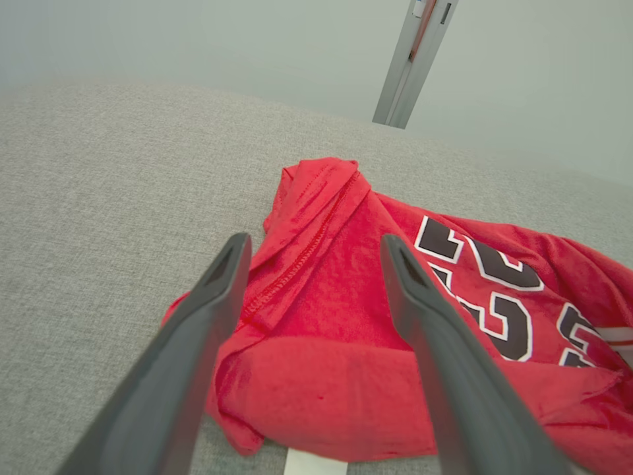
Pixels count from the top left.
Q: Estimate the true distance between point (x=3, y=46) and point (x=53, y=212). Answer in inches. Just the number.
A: 31
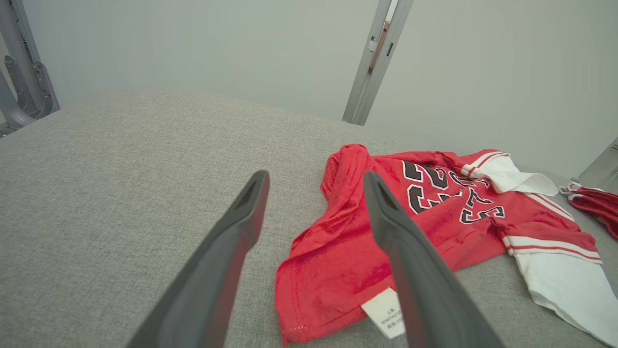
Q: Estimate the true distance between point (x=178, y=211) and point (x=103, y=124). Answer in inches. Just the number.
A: 8
